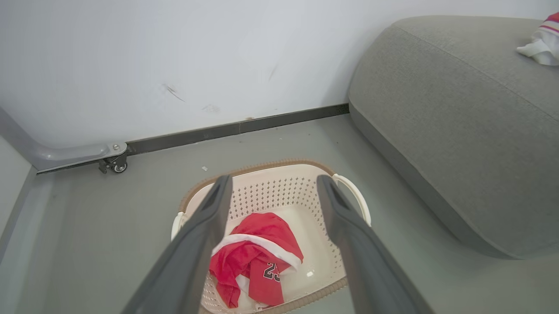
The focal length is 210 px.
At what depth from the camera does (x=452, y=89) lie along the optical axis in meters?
0.374

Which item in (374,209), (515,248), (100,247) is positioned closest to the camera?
(515,248)

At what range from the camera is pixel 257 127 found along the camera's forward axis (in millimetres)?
681

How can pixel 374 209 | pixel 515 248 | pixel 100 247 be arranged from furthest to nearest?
1. pixel 374 209
2. pixel 100 247
3. pixel 515 248

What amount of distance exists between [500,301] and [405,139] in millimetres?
382

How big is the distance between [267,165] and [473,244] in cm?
44.1

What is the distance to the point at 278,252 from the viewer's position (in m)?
0.356

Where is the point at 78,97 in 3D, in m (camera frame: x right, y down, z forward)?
(-0.422, -0.116, 0.432)

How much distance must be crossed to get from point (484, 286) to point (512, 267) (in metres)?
0.110

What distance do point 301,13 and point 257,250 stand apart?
50.2cm

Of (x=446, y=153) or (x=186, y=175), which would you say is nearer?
(x=446, y=153)

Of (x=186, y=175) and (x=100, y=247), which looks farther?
(x=186, y=175)

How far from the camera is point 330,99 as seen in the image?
0.710 metres

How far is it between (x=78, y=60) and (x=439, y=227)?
85.6 centimetres

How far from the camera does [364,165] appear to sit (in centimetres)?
62.0

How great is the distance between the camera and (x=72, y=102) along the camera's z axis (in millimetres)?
434

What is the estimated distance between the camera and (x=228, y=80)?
0.534 meters

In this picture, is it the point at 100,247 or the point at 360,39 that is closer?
the point at 100,247

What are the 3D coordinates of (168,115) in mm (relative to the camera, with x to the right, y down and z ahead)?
(-283, -92, 545)

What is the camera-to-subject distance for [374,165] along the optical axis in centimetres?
62.0

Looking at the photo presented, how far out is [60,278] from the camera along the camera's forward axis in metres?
0.376

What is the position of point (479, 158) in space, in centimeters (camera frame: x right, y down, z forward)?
(33.9, 1.1, 35.0)

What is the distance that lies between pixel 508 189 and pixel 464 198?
0.076 meters
